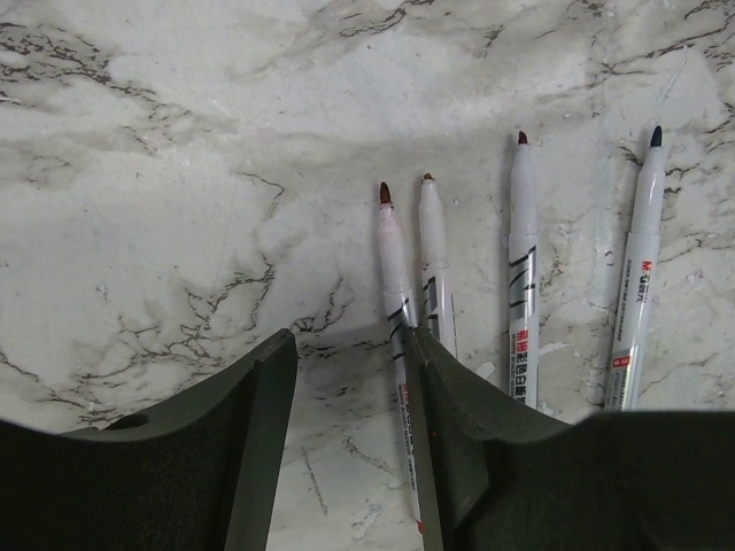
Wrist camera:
**Could you estimate how far the silvery-white pen at <641, 249> is from the fingertips of the gripper?**
11 cm

